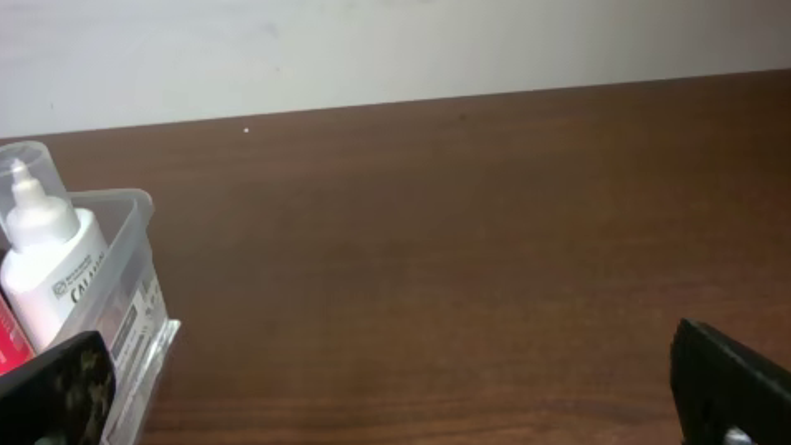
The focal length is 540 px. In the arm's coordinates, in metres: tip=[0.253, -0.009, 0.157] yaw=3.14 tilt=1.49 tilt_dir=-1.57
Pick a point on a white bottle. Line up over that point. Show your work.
White bottle: at (52, 262)
Where the gripper would land: below the picture
Gap right in the picture ≈ -0.151 m
Gap up in the picture ≈ 0.125 m
Picture right, in the arm's axes = (cos(yaw), sin(yaw)) = (cos(3.14), sin(3.14)) = (-1.000, 0.002)
Picture up, in the arm's axes = (-sin(yaw), cos(yaw)) = (-0.002, -1.000)
Move = gap right * picture right + gap up * picture up = -0.151 * (-1.000, 0.002) + 0.125 * (-0.002, -1.000) = (0.151, -0.125) m
New position = tip + move = (0.253, -0.009) + (0.151, -0.125) = (0.404, -0.134) m
Distance to move = sqrt(0.151^2 + (-0.125)^2) = 0.196 m
Lined up already (within 0.02 m)? 0.196 >= 0.02, so no
